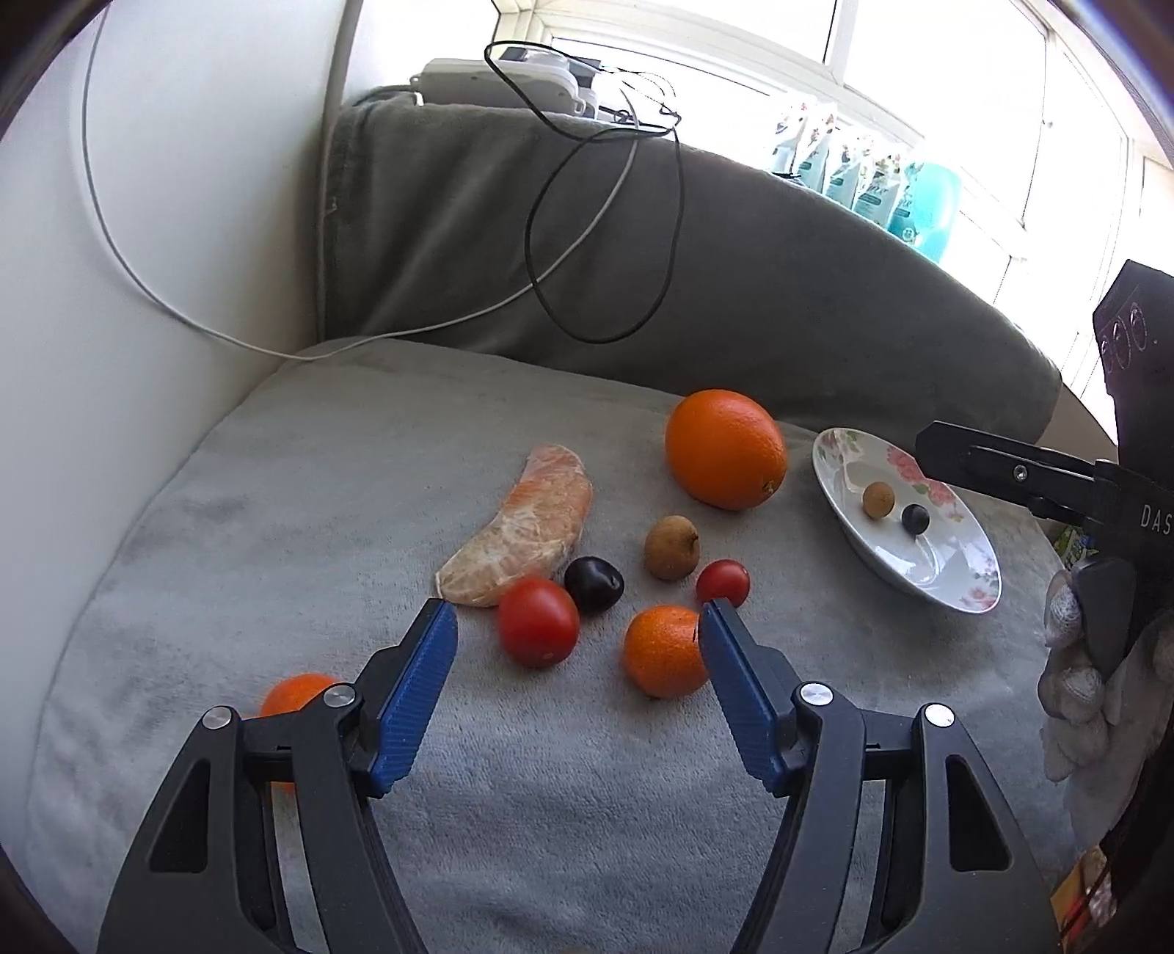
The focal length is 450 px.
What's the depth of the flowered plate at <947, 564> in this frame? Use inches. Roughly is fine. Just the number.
10
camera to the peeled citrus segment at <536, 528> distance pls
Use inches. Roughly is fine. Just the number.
7
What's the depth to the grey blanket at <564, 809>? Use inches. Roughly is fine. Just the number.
5
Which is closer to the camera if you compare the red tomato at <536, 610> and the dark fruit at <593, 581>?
red tomato
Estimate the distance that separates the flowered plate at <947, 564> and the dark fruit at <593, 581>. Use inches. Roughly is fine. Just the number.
11
